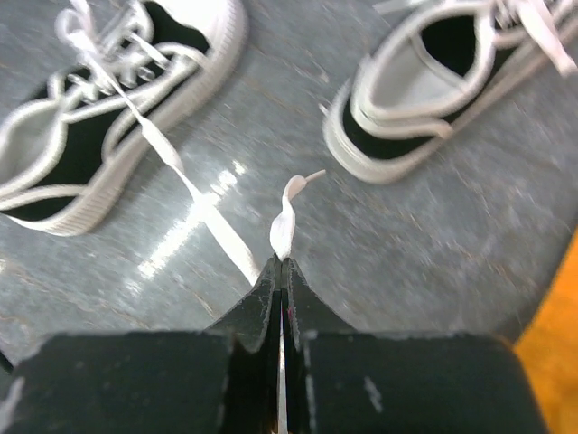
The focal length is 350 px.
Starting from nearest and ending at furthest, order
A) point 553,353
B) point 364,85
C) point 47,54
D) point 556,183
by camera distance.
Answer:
point 364,85 < point 553,353 < point 556,183 < point 47,54

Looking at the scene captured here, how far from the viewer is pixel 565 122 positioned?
269mm

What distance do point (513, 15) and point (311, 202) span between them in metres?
0.18

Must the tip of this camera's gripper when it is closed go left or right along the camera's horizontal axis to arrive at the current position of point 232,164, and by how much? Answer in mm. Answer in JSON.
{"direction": "left", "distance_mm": 44}

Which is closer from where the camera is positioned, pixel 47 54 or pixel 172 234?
pixel 172 234

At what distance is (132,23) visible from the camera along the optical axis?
0.27m

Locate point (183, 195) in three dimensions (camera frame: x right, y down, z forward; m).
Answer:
(-0.088, -0.019, 0.302)

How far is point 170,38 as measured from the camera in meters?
0.26

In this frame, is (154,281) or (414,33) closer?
(414,33)

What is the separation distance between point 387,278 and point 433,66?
0.16 meters

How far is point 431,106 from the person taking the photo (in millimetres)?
206

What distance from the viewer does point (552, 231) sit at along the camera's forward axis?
0.27m

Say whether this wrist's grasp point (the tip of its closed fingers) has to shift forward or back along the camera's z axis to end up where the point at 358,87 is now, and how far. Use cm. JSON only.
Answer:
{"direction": "forward", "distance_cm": 5.9}

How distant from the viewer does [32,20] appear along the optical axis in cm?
32.6

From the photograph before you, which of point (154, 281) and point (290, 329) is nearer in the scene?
point (290, 329)

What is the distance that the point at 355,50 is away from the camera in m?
0.29

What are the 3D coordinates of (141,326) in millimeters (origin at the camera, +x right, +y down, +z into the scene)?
(-125, 93, 301)

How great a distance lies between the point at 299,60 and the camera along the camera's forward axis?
295 millimetres

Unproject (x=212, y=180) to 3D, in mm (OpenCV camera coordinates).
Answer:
(-63, -32, 299)

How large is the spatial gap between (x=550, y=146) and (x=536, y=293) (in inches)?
4.48

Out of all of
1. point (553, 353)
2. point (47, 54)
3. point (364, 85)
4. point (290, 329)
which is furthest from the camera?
point (47, 54)

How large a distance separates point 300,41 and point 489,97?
0.507ft

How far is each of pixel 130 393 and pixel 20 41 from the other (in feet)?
1.37

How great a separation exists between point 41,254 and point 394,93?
324 mm

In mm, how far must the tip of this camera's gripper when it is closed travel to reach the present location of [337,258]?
143

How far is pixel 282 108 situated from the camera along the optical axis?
0.29m

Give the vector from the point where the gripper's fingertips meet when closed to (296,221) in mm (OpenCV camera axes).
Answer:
(10, -18, 141)
